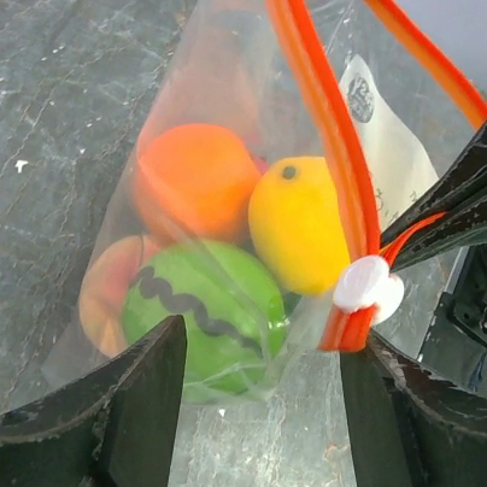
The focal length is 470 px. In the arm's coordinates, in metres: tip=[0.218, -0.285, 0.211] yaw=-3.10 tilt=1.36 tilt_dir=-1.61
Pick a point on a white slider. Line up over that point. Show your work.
White slider: pixel (365, 286)
Going straight down, the gripper lands at: (159, 414)
Offset right in the image ≈ 0.009 m
Offset up in the image ≈ -0.005 m (measured parallel to the ground, though from here the point appears above the landing spot)
Image right, in the arm's axes = (cos(yaw), sin(yaw)) = (cos(-3.10), sin(-3.10)) = (-0.999, -0.042)
Image up, in the arm's axes = (-sin(yaw), cos(yaw)) = (0.042, -0.999)
Move = offset right × image right + offset up × image up = 0.009 × (-0.999, -0.042) + (-0.005) × (0.042, -0.999) = (-0.009, 0.005) m
Goal = tip + move = (0.218, -0.285) + (-0.009, 0.005) = (0.209, -0.280) m
Length of the move = √((-0.009)² + 0.005²) = 0.010 m
Lined up to begin with (within 0.02 m)? 0.010 < 0.02, so yes
